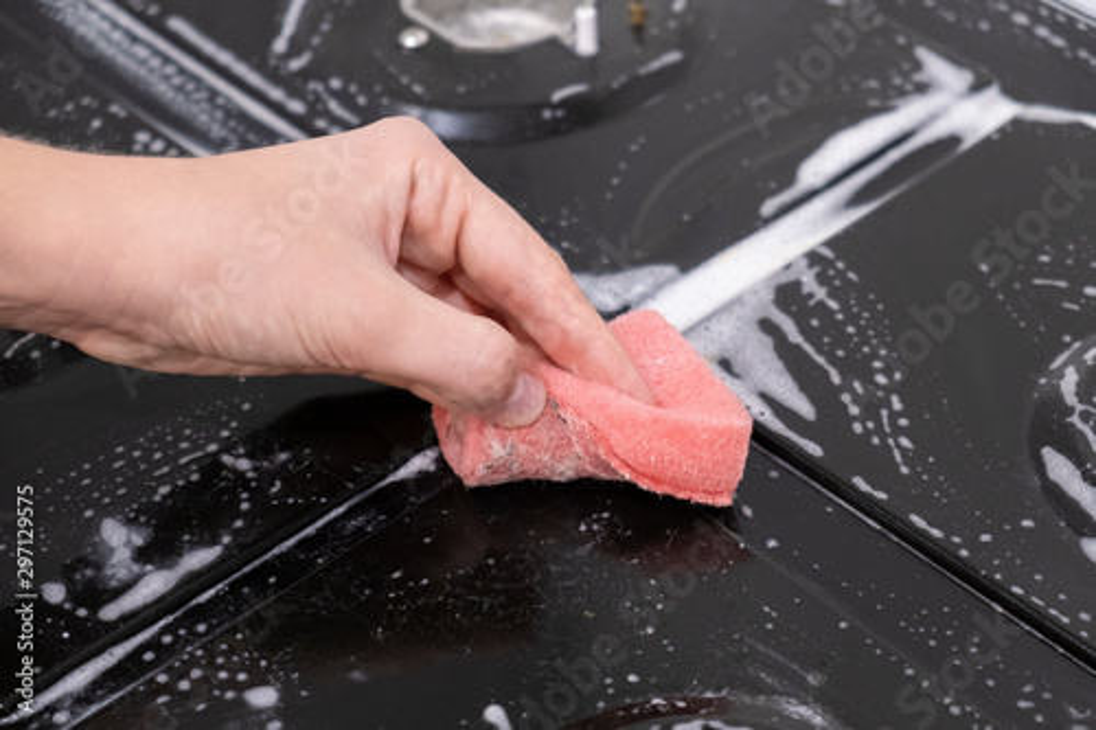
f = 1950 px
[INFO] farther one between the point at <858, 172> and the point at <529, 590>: the point at <858, 172>
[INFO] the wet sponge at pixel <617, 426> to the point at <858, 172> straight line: 15.4 cm
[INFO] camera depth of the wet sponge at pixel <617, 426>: 53.6 cm
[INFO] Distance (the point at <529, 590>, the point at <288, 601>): 6.6 cm
